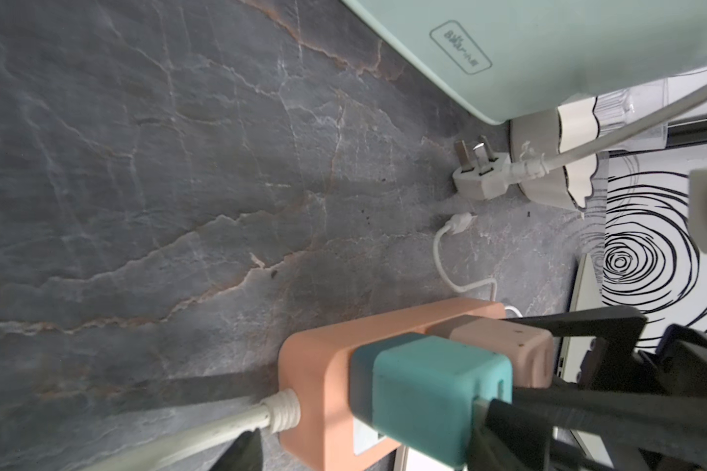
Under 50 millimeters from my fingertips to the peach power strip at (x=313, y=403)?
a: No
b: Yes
b

